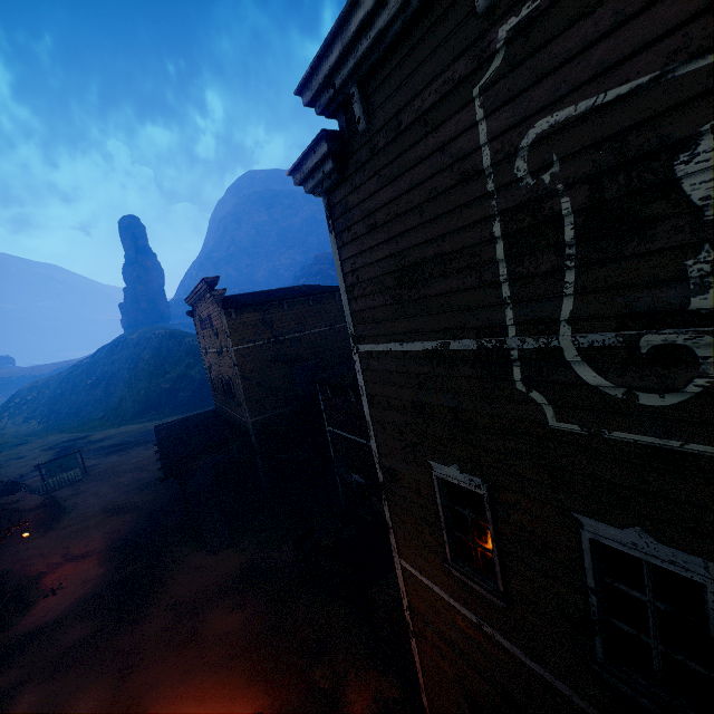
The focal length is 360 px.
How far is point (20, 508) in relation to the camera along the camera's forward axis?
2309 centimetres

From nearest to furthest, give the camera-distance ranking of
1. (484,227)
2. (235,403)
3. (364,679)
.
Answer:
(484,227) → (364,679) → (235,403)

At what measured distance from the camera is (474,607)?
199 inches

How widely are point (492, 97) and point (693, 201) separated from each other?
73.0 inches

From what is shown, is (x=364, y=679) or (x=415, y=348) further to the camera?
(x=364, y=679)

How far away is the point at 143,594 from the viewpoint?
14.8 m

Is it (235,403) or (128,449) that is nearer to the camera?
(235,403)

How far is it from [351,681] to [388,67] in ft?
43.4

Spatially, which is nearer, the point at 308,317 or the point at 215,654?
the point at 215,654

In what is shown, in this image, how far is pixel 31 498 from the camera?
24062 mm

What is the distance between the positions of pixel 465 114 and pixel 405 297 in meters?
2.07

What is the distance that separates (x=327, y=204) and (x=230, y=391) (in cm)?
1744

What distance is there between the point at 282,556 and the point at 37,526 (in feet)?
62.0

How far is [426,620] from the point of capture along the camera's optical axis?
20.7 ft

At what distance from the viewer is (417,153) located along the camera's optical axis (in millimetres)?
4023

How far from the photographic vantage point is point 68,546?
65.6ft

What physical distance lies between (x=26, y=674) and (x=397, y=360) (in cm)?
1707

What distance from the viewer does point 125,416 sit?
186 feet

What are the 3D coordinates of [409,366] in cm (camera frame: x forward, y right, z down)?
(502, 75, 13)

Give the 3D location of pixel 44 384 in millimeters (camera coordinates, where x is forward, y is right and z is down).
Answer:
(75375, -66071, 5771)

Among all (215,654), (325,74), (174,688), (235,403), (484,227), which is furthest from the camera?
(235,403)

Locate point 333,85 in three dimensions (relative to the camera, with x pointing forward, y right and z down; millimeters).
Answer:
(4680, -314, -3561)

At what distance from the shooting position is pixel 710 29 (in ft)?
6.69
